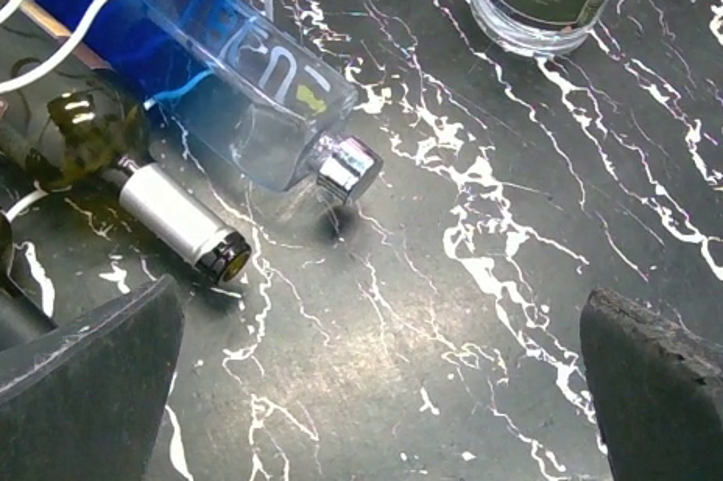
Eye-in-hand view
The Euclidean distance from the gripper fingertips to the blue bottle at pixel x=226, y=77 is 0.234 meters.
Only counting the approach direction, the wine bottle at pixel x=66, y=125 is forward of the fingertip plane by 0.169 meters.
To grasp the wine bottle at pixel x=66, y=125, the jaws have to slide left.
